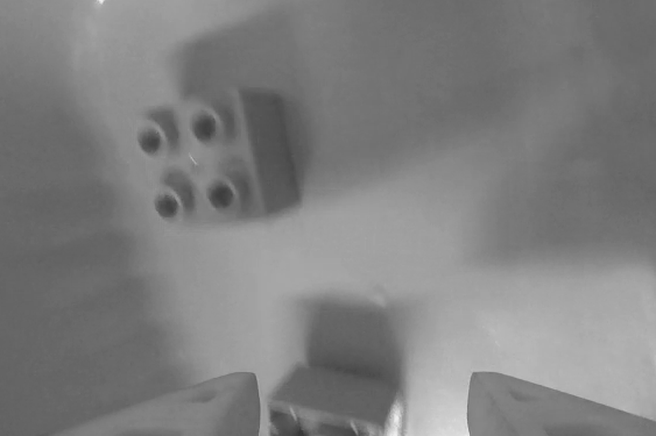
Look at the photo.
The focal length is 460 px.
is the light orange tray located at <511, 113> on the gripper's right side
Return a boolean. true
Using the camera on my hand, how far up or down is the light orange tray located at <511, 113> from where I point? 4.9 centimeters up
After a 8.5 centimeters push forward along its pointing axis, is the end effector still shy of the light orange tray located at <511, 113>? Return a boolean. false
